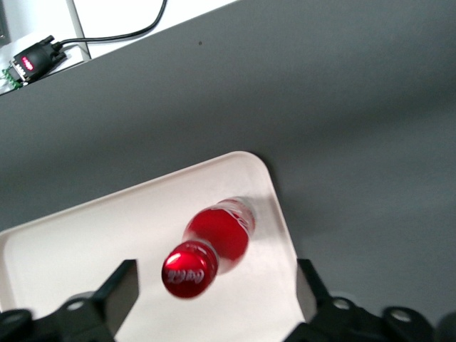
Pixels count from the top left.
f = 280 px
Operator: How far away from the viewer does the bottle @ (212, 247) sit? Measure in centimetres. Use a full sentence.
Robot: From the lens, the bottle @ (212, 247) is about 16.3 centimetres away.
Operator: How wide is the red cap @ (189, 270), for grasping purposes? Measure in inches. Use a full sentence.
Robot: From the image, the width of the red cap @ (189, 270) is estimated at 1.3 inches.
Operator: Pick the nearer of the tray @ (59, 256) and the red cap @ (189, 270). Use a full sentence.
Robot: Comparing the tray @ (59, 256) with the red cap @ (189, 270), the nearer to the camera is the red cap.
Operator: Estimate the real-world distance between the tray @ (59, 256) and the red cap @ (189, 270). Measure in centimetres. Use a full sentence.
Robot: As the crow flies, the tray @ (59, 256) to the red cap @ (189, 270) is 27.9 centimetres.
